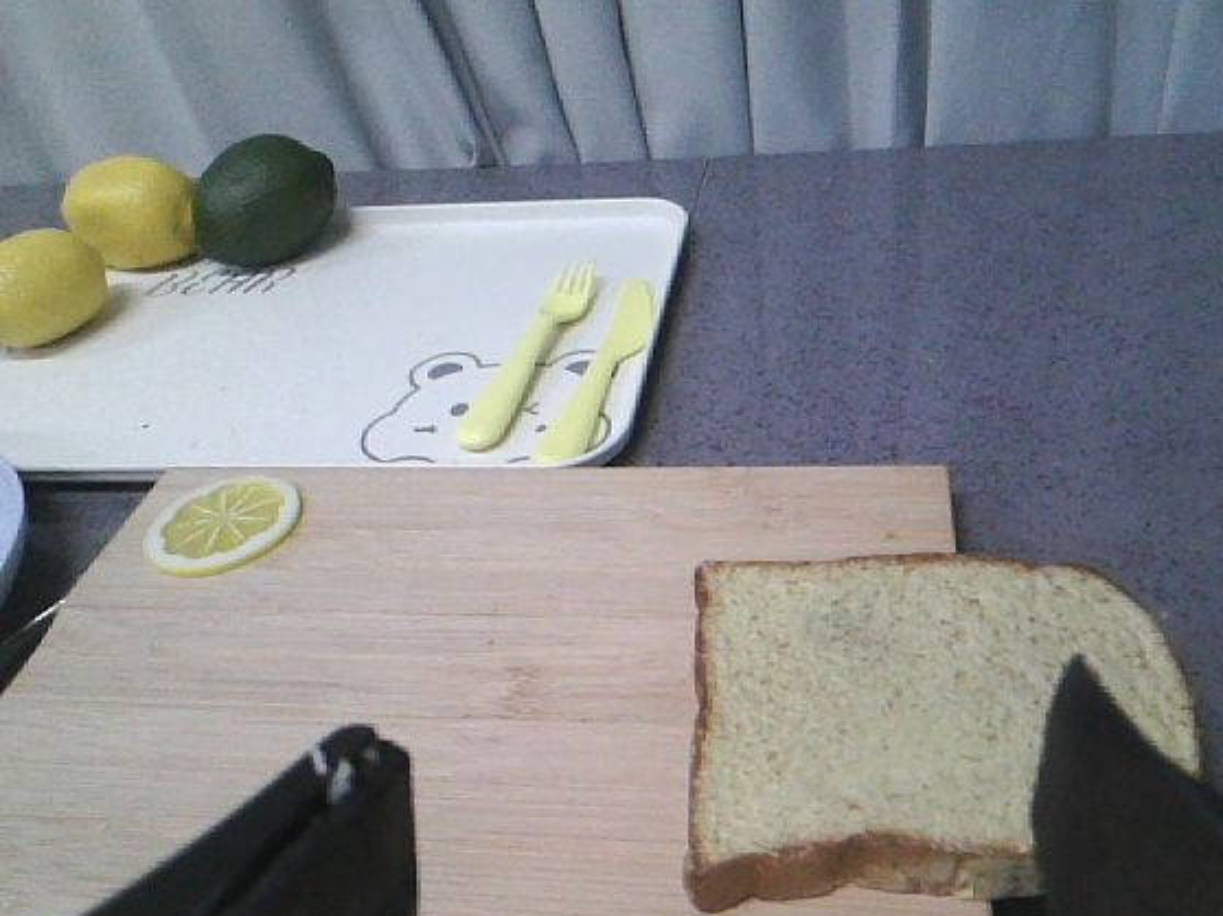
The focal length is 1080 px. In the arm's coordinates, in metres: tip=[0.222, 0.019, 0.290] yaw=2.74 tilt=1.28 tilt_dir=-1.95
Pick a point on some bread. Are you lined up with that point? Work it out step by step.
Bread: at (873, 689)
Where the gripper would land if it went straight down: below the image
Offset right in the image ≈ 0.033 m
Offset up in the image ≈ 0.148 m
Image right, in the arm's axes = (cos(yaw), sin(yaw)) = (cos(2.74), sin(2.74)) = (-0.920, 0.391)
Image up, in the arm's axes = (-sin(yaw), cos(yaw)) = (-0.391, -0.920)
Move = offset right × image right + offset up × image up = 0.033 × (-0.920, 0.391) + 0.148 × (-0.391, -0.920) = (-0.088, -0.123) m
Goal = tip + move = (0.222, 0.019) + (-0.088, -0.123) = (0.134, -0.104) m
Length of the move = √((-0.088)² + (-0.123)²) = 0.151 m
Lined up (within 0.02 m)? 0.151 ≥ 0.02, so no
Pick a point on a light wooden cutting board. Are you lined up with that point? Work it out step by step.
Light wooden cutting board: at (494, 616)
Where the gripper would land if it went straight down: below the image
Offset right in the image ≈ -0.093 m
Offset up in the image ≈ 0.203 m
Image right, in the arm's axes = (cos(yaw), sin(yaw)) = (cos(2.74), sin(2.74)) = (-0.920, 0.391)
Image up, in the arm's axes = (-sin(yaw), cos(yaw)) = (-0.391, -0.920)
Move = offset right × image right + offset up × image up = -0.093 × (-0.920, 0.391) + 0.203 × (-0.391, -0.920) = (0.006, -0.223) m
Goal = tip + move = (0.222, 0.019) + (0.006, -0.223) = (0.228, -0.204) m
Length of the move = √(0.006² + (-0.223)²) = 0.223 m
Lined up (within 0.02 m)? 0.223 ≥ 0.02, so no
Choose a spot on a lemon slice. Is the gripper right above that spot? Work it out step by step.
Lemon slice: at (226, 522)
Where the gripper would land if it went straight down: below the image
Offset right in the image ≈ -0.206 m
Offset up in the image ≈ 0.261 m
Image right, in the arm's axes = (cos(yaw), sin(yaw)) = (cos(2.74), sin(2.74)) = (-0.920, 0.391)
Image up, in the arm's axes = (-sin(yaw), cos(yaw)) = (-0.391, -0.920)
Move = offset right × image right + offset up × image up = -0.206 × (-0.920, 0.391) + 0.261 × (-0.391, -0.920) = (0.087, -0.321) m
Goal = tip + move = (0.222, 0.019) + (0.087, -0.321) = (0.309, -0.302) m
Length of the move = √(0.087² + (-0.321)²) = 0.333 m
Lined up (within 0.02 m)? 0.333 ≥ 0.02, so no
